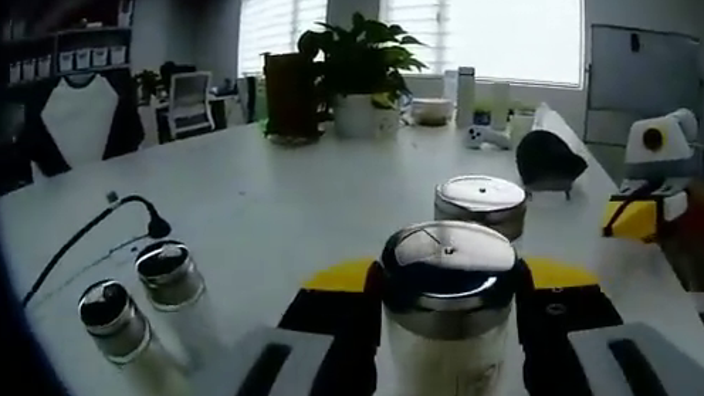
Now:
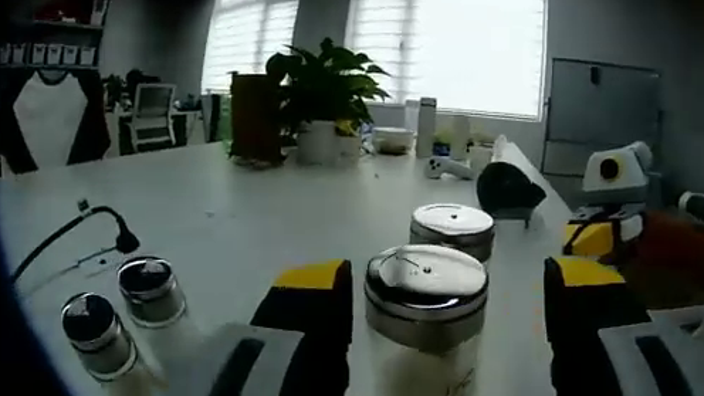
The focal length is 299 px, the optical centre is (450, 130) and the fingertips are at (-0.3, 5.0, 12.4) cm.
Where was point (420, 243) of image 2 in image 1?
[445, 220]
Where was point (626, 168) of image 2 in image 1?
[670, 138]
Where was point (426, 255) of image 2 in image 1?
[450, 233]
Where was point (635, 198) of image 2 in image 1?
[679, 171]
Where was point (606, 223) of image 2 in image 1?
[650, 201]
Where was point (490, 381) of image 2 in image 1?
[514, 370]
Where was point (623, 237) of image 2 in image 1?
[667, 217]
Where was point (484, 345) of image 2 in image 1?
[510, 334]
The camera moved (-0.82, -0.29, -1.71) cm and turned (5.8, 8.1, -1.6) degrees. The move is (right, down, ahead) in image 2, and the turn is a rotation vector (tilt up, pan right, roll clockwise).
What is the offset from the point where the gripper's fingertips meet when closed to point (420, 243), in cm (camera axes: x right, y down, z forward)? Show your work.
In image 1: (445, 220)
Lens distortion: too large to triangulate
Depth by eye ≈ 17.4 cm
Right of the camera ≈ -1.8 cm
Down from the camera ≈ 7.0 cm
Offset = (right, down, depth) - fingertips = (-1.8, 7.0, 17.4) - (-0.3, 5.0, 12.4) = (-1.5, 2.0, 5.0) cm
Would the fingertips close on that exact spot? no
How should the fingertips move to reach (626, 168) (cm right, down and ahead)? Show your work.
In image 1: (670, 138)
Lens distortion: too large to triangulate
Depth by eye ≈ 27.9 cm
Right of the camera ≈ 18.9 cm
Down from the camera ≈ 4.1 cm
Offset = (right, down, depth) - fingertips = (18.9, 4.1, 27.9) - (-0.3, 5.0, 12.4) = (19.2, -0.9, 15.5) cm
Would the fingertips close on that exact spot? no
